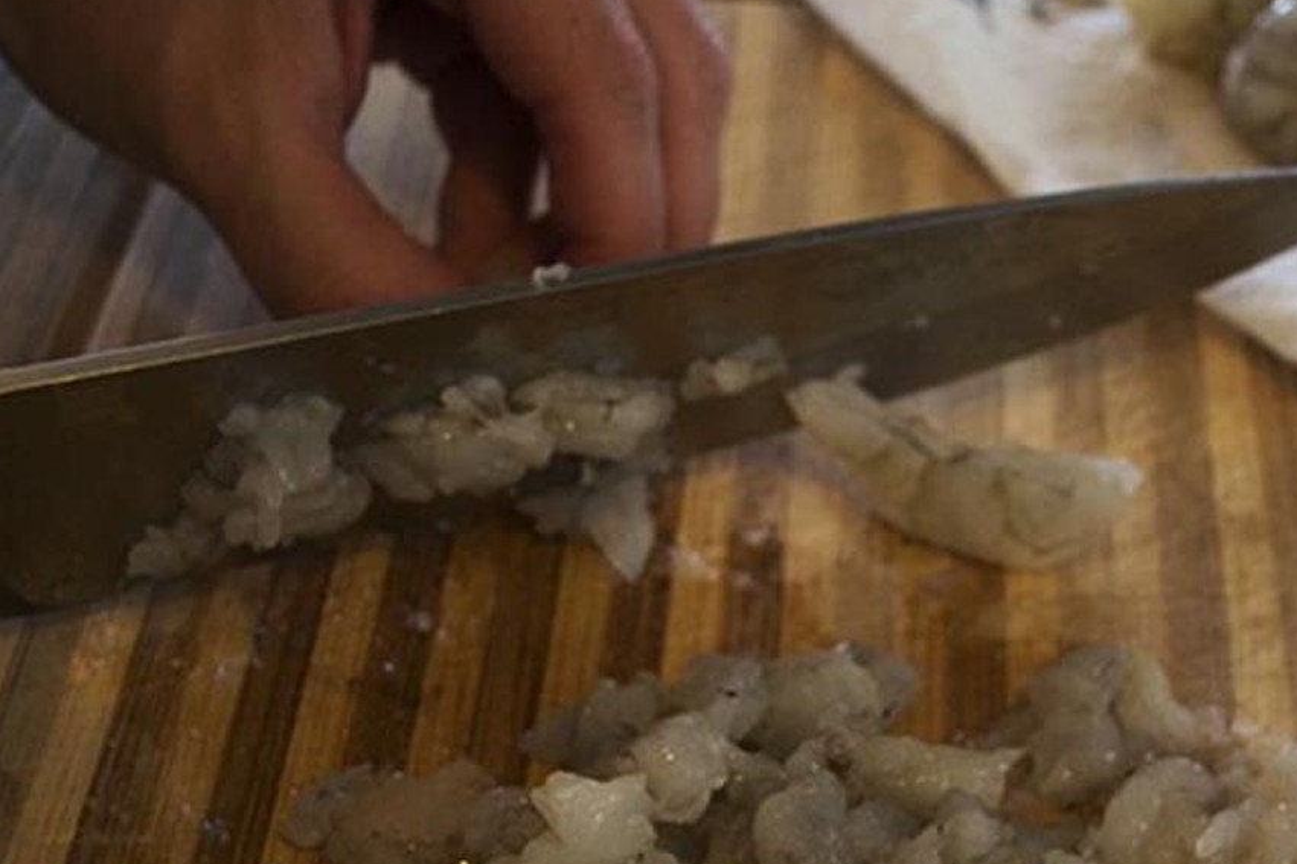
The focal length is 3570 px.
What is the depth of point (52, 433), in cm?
60.5
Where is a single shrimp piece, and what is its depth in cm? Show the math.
Pixel: (967, 482)
Edges: (791, 409), (1108, 524)
Apparent size = √((1108 − 791)² + (524 − 409)²) = 337 px
True size ≈ 6.2 cm
Depth = focal length × true size / apparent size = 3570 × 6.2 / 337 = 65.7 cm
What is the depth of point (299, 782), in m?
0.620
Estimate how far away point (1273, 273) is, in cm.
71.6
